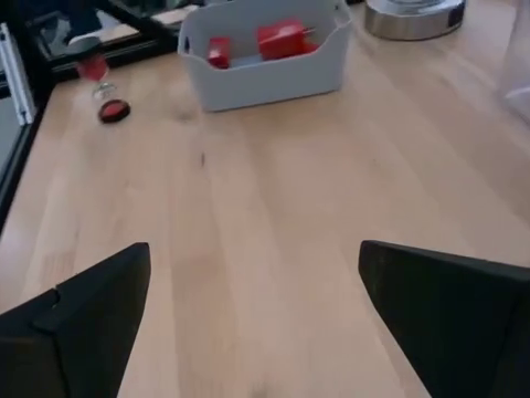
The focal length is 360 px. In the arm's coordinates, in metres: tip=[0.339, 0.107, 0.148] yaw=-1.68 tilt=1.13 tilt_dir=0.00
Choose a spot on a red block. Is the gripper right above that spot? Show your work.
Red block: pixel (283, 37)
Spot straight below the gripper: below the image
Gap right in the image ≈ 0.037 m
Gap up in the image ≈ 0.372 m
Image right, in the arm's axes = (cos(yaw), sin(yaw)) = (cos(-1.68), sin(-1.68)) = (-0.109, -0.994)
Image up, in the arm's axes = (-sin(yaw), cos(yaw)) = (0.994, -0.109)
Move = gap right * image right + gap up * image up = 0.037 * (-0.109, -0.994) + 0.372 * (0.994, -0.109) = (0.366, -0.077) m
New position = tip + move = (0.339, 0.107) + (0.366, -0.077) = (0.705, 0.030) m
Distance to move = sqrt(0.366^2 + (-0.077)^2) = 0.374 m
Lined up (within 0.02 m)? 0.374 >= 0.02, so no
